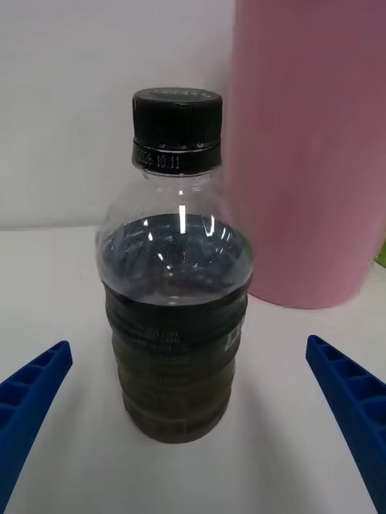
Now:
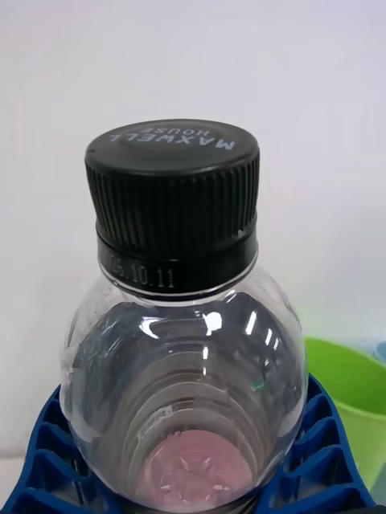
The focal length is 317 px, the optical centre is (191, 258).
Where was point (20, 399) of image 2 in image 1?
[65, 148]
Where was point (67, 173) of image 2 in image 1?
out of view
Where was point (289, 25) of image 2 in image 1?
out of view
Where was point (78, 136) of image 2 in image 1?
out of view
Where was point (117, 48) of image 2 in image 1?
out of view
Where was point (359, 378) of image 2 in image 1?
out of view
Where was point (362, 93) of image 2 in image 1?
out of view
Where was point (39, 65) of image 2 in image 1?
out of view
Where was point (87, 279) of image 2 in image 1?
out of view
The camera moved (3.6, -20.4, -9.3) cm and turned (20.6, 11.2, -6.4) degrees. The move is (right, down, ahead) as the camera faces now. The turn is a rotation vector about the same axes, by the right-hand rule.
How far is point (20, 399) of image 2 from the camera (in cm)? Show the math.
Same point in image 1: (65, 148)
Lens distortion: small
Corrected for the turn = (65, 148) rotated by (-20.6, -11.2, 6.4) degrees = (5, 244)
Disparity in y = 244 − 399 = -155 px
Pixels from centre = 244 − 258 = -14 px
Depth = (focal length × move down − pixels from centre × move ahead) / disparity = (317 × (-20.4) − (-14) × (-9.3)) / (-155) = (-6466.8 − 130.2) / (-155) = -6597 / (-155) = 42.6 cm
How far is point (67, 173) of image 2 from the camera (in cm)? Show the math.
Same point in image 1: out of view, so can't triangulate
Depth ≈ 36.2 cm
